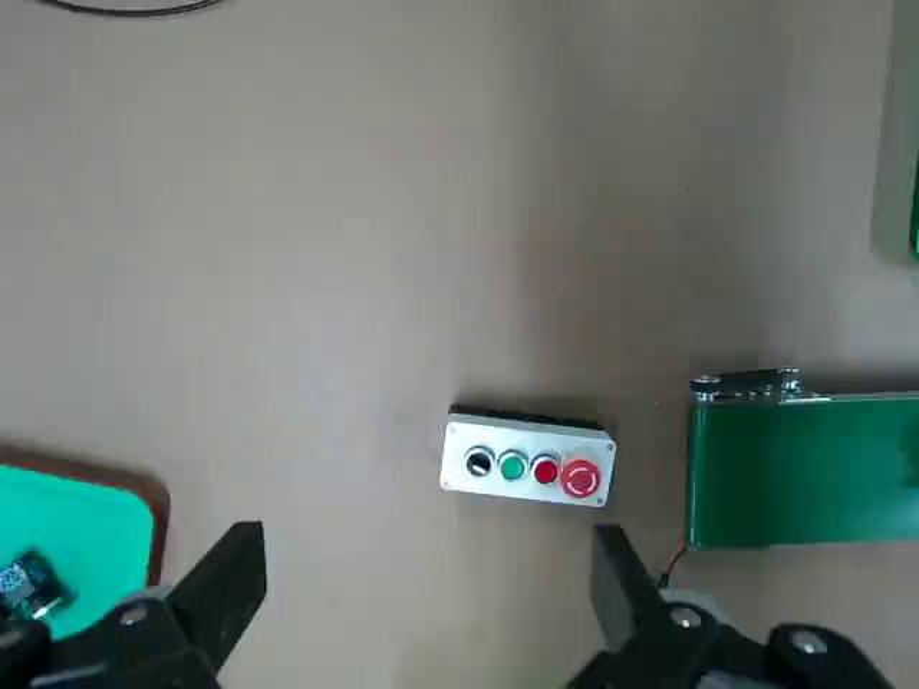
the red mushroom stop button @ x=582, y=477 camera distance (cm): 53.9
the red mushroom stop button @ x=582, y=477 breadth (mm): 38
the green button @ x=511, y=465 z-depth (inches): 21.5
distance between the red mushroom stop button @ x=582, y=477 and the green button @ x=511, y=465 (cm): 6.9
